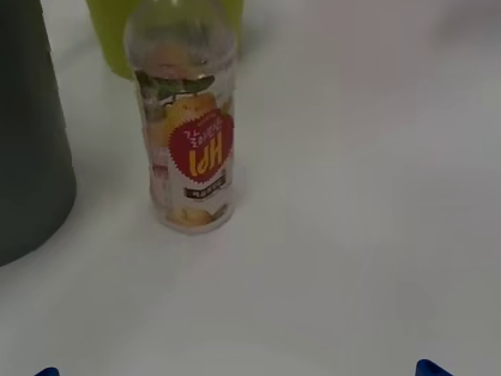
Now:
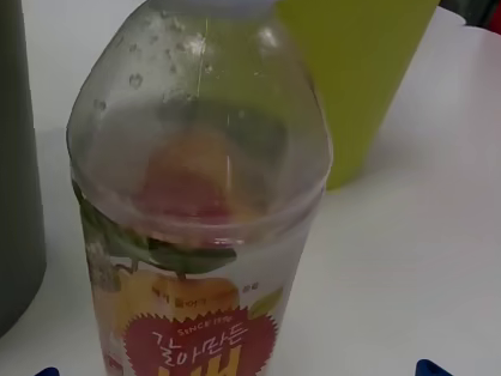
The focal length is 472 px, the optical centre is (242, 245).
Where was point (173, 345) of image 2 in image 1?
[195, 133]
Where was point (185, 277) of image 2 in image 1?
[197, 94]
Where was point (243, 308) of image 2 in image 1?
[219, 108]
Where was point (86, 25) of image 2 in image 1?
out of view
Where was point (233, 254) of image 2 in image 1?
[212, 78]
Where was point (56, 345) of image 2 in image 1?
[105, 202]
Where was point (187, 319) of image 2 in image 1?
[200, 116]
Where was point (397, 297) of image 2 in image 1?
[284, 120]
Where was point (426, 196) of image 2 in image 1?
[283, 58]
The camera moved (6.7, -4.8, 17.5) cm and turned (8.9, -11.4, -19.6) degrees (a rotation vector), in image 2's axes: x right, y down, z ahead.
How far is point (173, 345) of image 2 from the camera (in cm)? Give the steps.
In image 1: (195, 133)
Lens distortion: small
Corrected for the turn = (195, 133) rotated by (-8.9, 11.4, 19.6) degrees = (315, 213)
Disparity in x = 315 - 173 = 142 px
Pixels from centre = 315 - 242 = 73 px
Depth = (focal length · move right - pixels from centre · move ahead) / disparity = (472 · 6.7 - 73 · 17.5) / 142 = (3162.4 - 1277.5) / 142 = 1884.9 / 142 = 13.3 cm
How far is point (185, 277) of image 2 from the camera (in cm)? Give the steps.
In image 1: (197, 94)
Lens distortion: small
Corrected for the turn = (197, 94) rotated by (-8.9, 11.4, 19.6) degrees = (329, 179)
Disparity in x = 329 - 185 = 144 px
Pixels from centre = 329 - 242 = 87 px
Depth = (focal length · move right - pixels from centre · move ahead) / disparity = (472 · 6.7 - 87 · 17.5) / 144 = (3162.4 - 1522.5) / 144 = 1639.9 / 144 = 11.4 cm
